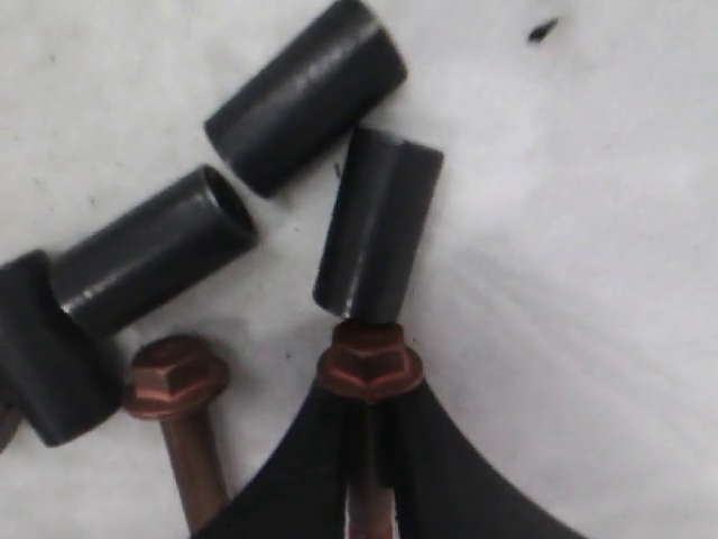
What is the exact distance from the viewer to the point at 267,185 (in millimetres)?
106

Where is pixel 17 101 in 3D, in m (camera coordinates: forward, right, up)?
(0.104, -0.064, 0.027)

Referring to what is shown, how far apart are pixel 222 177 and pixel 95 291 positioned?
0.032m

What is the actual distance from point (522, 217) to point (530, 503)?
0.065 metres

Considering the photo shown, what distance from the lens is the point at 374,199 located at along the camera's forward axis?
0.105 m

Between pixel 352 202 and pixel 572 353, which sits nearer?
pixel 352 202

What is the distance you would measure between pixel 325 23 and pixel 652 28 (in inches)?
2.62

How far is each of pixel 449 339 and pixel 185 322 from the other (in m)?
0.059

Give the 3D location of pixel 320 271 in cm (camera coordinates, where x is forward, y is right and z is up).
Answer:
(11.2, -0.8, -0.5)

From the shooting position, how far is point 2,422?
0.113 meters

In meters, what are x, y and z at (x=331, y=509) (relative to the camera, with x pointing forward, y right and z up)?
(0.075, -0.004, -0.036)

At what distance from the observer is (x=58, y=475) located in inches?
4.98

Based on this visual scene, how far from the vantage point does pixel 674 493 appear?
0.475ft

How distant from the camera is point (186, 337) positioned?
0.118 metres

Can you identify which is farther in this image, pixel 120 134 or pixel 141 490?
pixel 141 490

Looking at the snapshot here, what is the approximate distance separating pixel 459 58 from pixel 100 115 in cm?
7.1

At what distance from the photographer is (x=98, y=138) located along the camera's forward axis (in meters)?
0.107

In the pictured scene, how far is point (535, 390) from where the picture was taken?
0.435 feet

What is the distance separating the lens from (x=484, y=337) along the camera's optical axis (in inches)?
5.02
